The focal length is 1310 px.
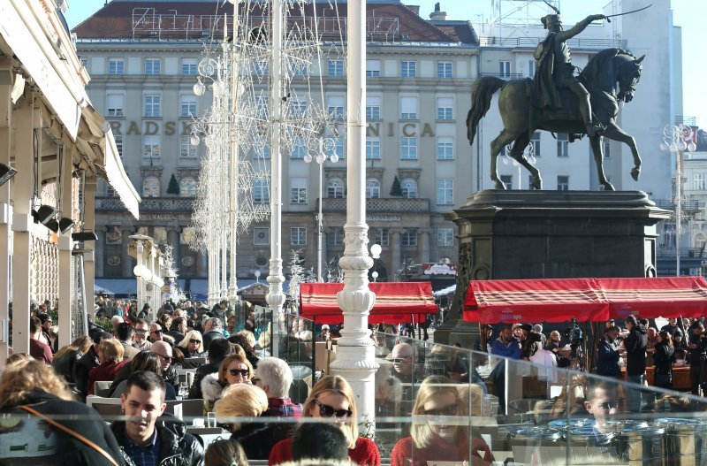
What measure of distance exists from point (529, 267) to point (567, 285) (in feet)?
15.8

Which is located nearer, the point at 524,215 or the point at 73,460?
the point at 73,460

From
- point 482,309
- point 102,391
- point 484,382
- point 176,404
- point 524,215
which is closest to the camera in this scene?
point 484,382

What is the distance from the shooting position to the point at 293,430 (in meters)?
5.37

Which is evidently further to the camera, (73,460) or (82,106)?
(82,106)

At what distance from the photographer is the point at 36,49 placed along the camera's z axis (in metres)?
9.84

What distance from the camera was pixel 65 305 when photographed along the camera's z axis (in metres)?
18.2

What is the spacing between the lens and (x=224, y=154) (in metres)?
45.0

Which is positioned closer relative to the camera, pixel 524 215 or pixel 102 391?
pixel 102 391

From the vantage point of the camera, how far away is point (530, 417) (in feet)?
24.2

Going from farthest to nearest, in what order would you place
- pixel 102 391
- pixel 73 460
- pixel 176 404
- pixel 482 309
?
1. pixel 482 309
2. pixel 102 391
3. pixel 176 404
4. pixel 73 460

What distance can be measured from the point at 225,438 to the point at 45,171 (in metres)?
17.4

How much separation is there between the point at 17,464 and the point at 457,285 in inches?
1002

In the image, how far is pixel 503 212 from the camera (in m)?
27.7

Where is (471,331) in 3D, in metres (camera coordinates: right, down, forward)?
(2.37, 1.97, 26.36)

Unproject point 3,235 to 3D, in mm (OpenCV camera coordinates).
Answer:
(-3311, 25, 12375)

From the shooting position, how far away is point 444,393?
24.9 ft

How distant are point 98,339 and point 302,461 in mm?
10101

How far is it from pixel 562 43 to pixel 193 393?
18905 millimetres

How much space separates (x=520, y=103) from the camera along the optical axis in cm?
2945

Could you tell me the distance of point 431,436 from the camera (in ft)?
23.2

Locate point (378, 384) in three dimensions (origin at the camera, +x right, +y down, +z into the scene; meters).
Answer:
(0.24, 1.43, 12.36)

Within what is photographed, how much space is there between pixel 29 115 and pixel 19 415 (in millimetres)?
9418
